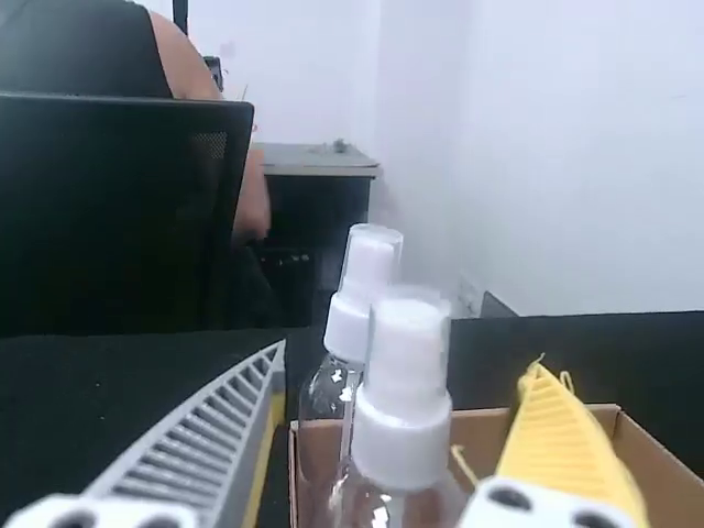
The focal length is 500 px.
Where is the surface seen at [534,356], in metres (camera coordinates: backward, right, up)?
(-0.409, 0.159, -0.081)

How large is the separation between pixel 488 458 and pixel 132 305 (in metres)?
0.48

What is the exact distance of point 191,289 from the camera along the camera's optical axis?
614 mm

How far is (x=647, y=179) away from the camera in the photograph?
0.80 meters

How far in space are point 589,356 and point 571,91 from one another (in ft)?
2.35

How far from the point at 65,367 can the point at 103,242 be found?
22.2cm

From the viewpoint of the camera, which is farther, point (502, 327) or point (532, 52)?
point (532, 52)

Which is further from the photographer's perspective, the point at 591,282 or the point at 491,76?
the point at 491,76

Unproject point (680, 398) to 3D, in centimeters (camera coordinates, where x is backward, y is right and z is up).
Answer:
(-36.0, 24.7, -10.2)

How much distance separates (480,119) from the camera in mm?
1275

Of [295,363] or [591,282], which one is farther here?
[591,282]

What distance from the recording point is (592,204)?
2.998ft

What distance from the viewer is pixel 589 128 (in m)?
0.92

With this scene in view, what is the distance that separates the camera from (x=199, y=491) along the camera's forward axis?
0.259 feet

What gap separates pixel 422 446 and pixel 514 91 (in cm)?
115.4

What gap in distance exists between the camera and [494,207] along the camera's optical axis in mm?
1226

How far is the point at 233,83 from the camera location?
5.145ft

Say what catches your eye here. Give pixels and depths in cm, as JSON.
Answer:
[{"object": "cardboard box", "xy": [644, 444], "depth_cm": 21.3}]
